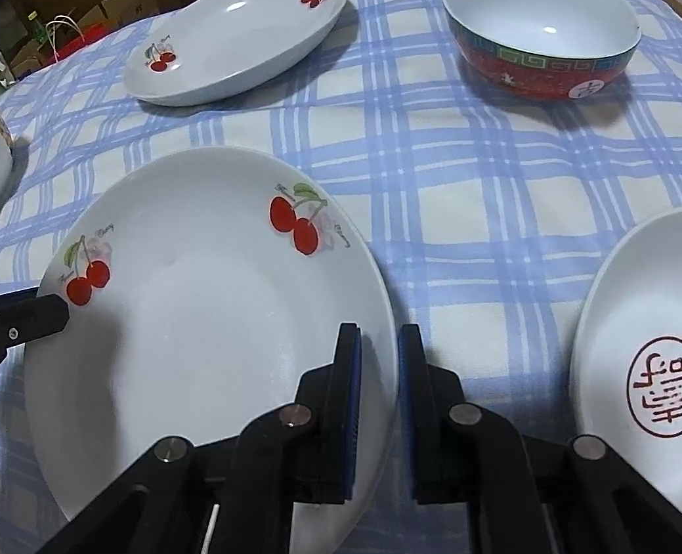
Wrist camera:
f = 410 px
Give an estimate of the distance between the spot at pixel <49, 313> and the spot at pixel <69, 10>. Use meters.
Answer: 1.59
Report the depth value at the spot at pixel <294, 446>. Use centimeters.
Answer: 8
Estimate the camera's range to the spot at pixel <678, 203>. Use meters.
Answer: 0.14
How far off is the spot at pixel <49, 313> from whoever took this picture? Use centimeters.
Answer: 16
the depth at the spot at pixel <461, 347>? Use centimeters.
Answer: 15
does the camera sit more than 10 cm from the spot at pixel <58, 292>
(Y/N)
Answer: Y
